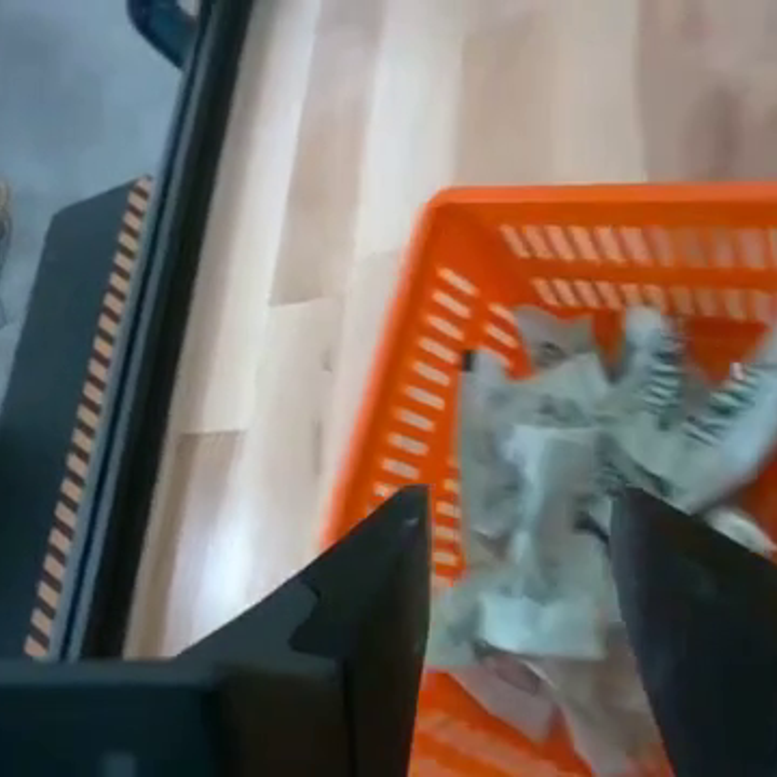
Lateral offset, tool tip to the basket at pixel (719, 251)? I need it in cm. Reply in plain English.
Probably 5.1 cm right.

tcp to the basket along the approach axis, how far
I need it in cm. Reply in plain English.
Something like 7.0 cm.

